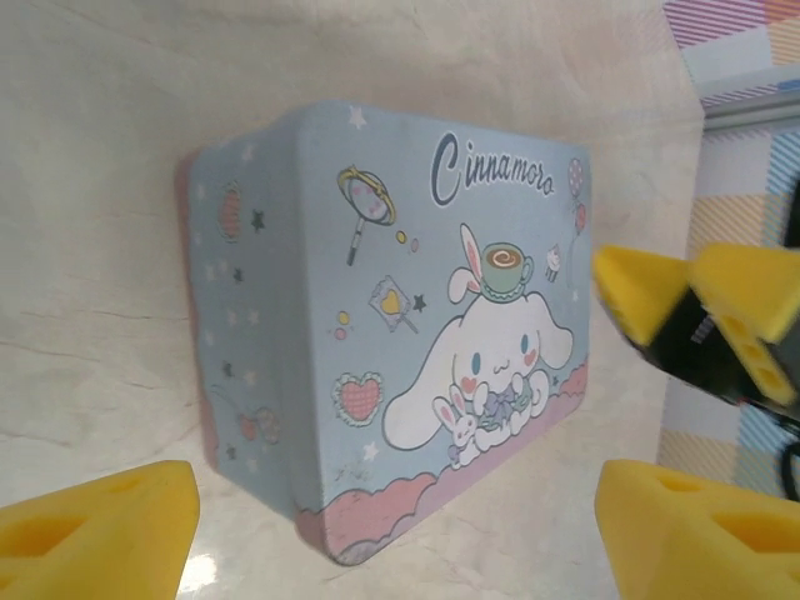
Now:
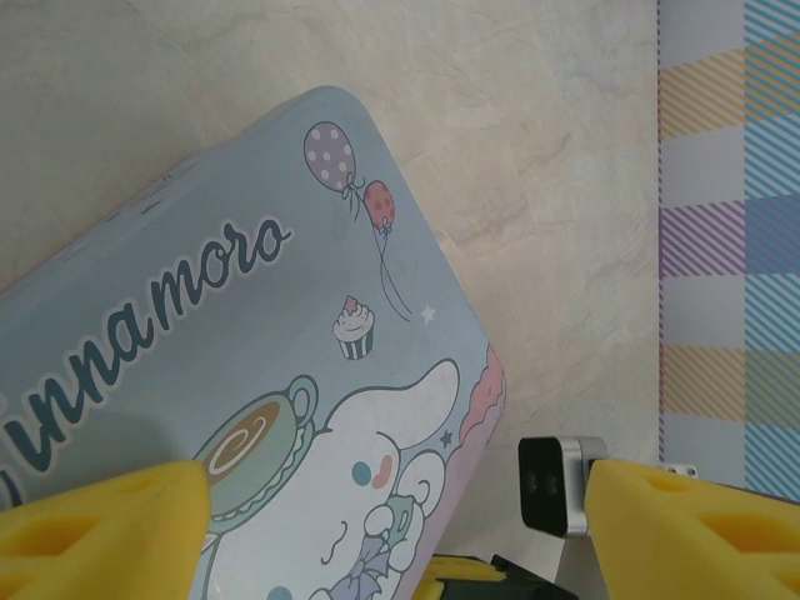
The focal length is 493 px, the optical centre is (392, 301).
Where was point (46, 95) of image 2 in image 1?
[379, 69]
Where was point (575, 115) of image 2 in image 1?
[634, 203]
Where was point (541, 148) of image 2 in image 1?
[609, 217]
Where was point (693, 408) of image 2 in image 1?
hidden
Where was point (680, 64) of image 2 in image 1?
[712, 196]
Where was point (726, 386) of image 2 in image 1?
[716, 476]
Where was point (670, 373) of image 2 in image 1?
[666, 455]
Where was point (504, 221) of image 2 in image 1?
hidden
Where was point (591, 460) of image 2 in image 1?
moved
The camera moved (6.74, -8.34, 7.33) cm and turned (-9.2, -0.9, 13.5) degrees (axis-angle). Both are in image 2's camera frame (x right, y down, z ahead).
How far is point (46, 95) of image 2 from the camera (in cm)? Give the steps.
Same point in image 1: (379, 69)
Lens distortion: small
With the camera's turn undone = (379, 69) rotated by (9.2, 0.9, -13.5) degrees = (317, -26)
Shift in x = 317 − 46 = 271 px
Pixels from centre = 317 − 392 = -75 px
Depth = (focal length × move right − pixels from centre × move ahead) / shift = (493 × 6.74 − (-75) × 7.33) / 271 = (3322.82 − (-549.75)) / 271 = 3872.57 / 271 = 14.3 cm
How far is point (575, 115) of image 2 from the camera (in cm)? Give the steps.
Same point in image 1: (634, 203)
Lens distortion: small
With the camera's turn undone = (634, 203) rotated by (9.2, 0.9, -13.5) degrees = (616, 57)
Shift in y = 57 − 115 = -58 px
Pixels from centre = 57 − 301 = -244 px
Depth = (focal length × move down − pixels from centre × move ahead) / shift = (493 × (-8.34) − (-244) × 7.33) / (-58) = (-4111.62 − (-1788.52)) / (-58) = -2323.1 / (-58) = 40.1 cm
